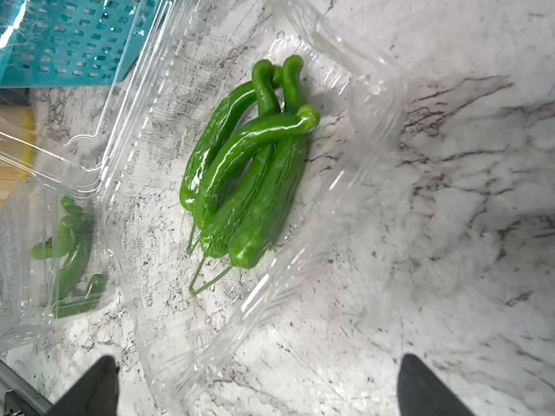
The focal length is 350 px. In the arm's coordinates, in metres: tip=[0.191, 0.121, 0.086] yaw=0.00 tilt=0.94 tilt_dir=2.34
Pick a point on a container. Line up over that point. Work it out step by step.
Container: at (115, 136)
Spot straight below the gripper: (385, 326)
Gap right in the picture ≈ -0.278 m
Gap up in the picture ≈ 0.128 m
Picture right, in the arm's axes = (cos(yaw), sin(yaw)) = (cos(0.00), sin(0.00)) = (1.000, 0.000)
Picture up, in the arm's axes = (-sin(yaw), cos(yaw)) = (0.000, 1.000)
Move = gap right · picture right + gap up · picture up = -0.278 · (1.000, 0.000) + 0.128 · (0.000, 1.000) = (-0.278, 0.128) m
Target = tip + move = (0.191, 0.121) + (-0.278, 0.128) = (-0.087, 0.249) m
Distance to move = √((-0.278)² + 0.128²) = 0.306 m
Already lined up (within 0.02 m)? 0.306 ≥ 0.02, so no
